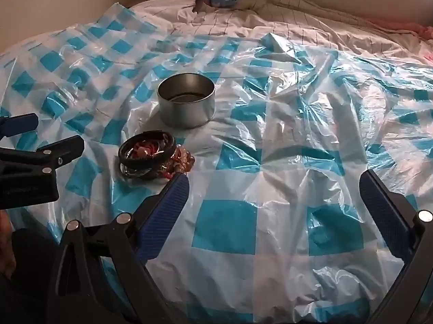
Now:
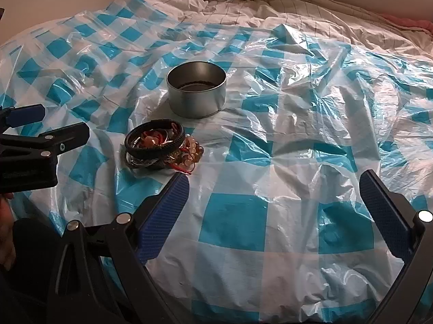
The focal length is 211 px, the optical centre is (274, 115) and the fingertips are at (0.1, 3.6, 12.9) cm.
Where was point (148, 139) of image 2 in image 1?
[141, 149]
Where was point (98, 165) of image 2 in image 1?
[93, 176]
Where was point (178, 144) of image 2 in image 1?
[169, 154]
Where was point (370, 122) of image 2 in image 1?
[357, 126]
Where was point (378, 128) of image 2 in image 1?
[366, 131]
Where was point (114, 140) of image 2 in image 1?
[108, 151]
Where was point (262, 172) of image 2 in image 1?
[252, 178]
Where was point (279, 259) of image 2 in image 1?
[269, 261]
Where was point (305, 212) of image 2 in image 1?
[294, 215]
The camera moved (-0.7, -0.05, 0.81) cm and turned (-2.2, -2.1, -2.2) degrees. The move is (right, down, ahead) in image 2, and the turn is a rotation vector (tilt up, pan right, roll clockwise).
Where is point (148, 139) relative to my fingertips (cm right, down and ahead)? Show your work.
Match in image 1: (141, 149)
Lens distortion: too large to triangulate
Depth by eye: about 20.6 cm
Right of the camera: about -14.2 cm
Down from the camera: about 2.6 cm
Offset = (right, down, depth) - fingertips = (-14.2, 2.6, 20.6) - (0.1, 3.6, 12.9) = (-14.3, -1.0, 7.7) cm
Between the fingers? no
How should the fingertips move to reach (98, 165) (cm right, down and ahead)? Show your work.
Match in image 1: (93, 176)
Lens distortion: too large to triangulate
Depth by eye: about 18.5 cm
Right of the camera: about -21.7 cm
Down from the camera: about 6.2 cm
Offset = (right, down, depth) - fingertips = (-21.7, 6.2, 18.5) - (0.1, 3.6, 12.9) = (-21.8, 2.6, 5.6) cm
Between the fingers? no
